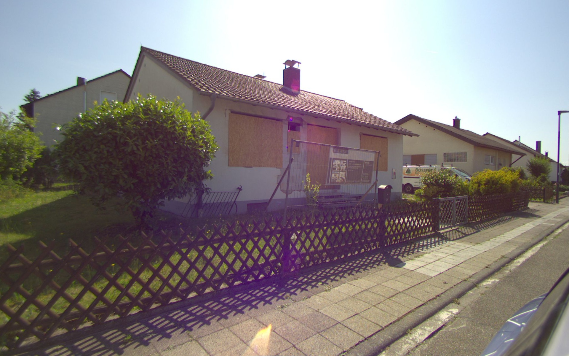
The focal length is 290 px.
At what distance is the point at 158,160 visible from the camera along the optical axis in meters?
5.08

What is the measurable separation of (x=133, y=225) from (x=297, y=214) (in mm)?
4230

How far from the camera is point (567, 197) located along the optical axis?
66.6ft

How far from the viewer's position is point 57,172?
193 inches

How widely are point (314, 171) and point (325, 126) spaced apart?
1.85 m

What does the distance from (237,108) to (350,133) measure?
5674 millimetres

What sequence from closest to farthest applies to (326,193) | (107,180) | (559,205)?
(107,180)
(326,193)
(559,205)

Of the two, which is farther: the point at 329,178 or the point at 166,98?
the point at 329,178

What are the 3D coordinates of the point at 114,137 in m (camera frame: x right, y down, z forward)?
(-2.87, -0.62, 5.07)

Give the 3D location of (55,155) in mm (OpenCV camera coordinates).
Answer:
(-3852, -307, 5033)

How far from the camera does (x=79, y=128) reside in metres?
4.91

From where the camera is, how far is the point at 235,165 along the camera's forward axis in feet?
29.7

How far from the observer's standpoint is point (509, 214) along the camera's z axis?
11.0 meters

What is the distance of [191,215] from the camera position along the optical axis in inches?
315

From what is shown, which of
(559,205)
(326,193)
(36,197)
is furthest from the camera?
(559,205)

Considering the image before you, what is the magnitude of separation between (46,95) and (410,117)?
100 ft

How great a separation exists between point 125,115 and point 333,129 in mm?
8705

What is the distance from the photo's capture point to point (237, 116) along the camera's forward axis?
907cm

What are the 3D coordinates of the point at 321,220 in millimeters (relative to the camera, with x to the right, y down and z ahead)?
(1055, 1144, 7549)

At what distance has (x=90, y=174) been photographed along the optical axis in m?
4.74

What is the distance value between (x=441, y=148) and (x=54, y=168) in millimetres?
26358

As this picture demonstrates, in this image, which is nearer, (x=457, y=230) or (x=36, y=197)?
(x=457, y=230)

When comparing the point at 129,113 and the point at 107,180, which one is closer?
the point at 107,180
